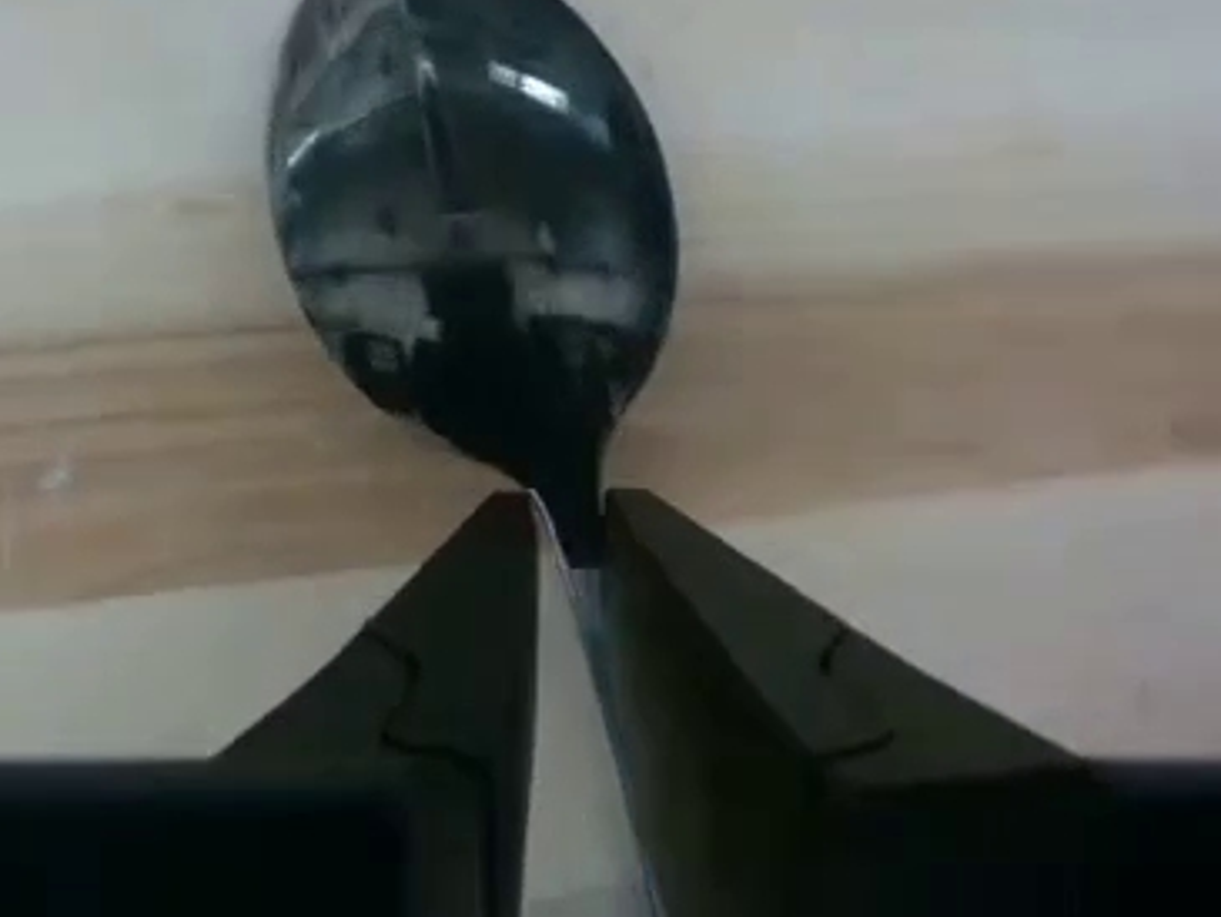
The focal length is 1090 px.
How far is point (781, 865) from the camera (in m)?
0.06
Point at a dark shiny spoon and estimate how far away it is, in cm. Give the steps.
Pixel: (463, 152)
Opposite edges: (284, 48), (655, 356)
Size in the image = sqrt((655 - 284)^2 + (356 - 48)^2) = 482 px
Physical size: about 4.8 cm
Depth = focal length * physical size / size in the image = 1090 * 4.8 / 482 = 10.9 cm
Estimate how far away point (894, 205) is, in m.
0.12
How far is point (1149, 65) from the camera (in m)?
0.12
